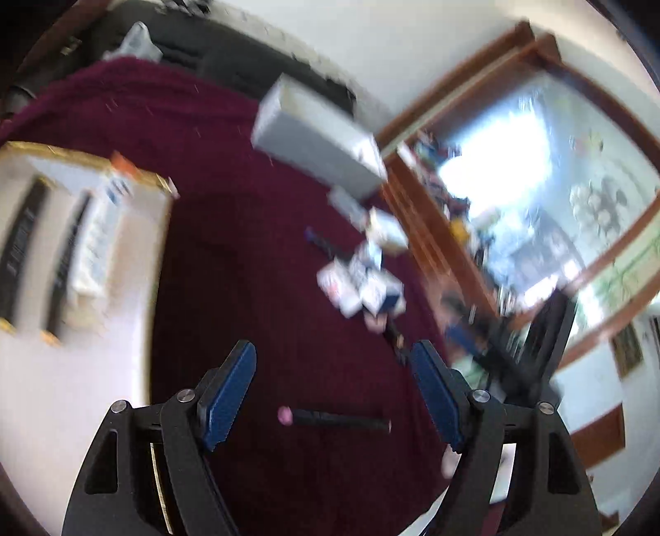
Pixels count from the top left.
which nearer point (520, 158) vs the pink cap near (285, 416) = pink cap near (285, 416)
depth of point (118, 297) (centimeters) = 14
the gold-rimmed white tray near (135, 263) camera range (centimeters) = 15
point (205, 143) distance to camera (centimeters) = 32
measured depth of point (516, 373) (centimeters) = 17
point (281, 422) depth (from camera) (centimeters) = 20
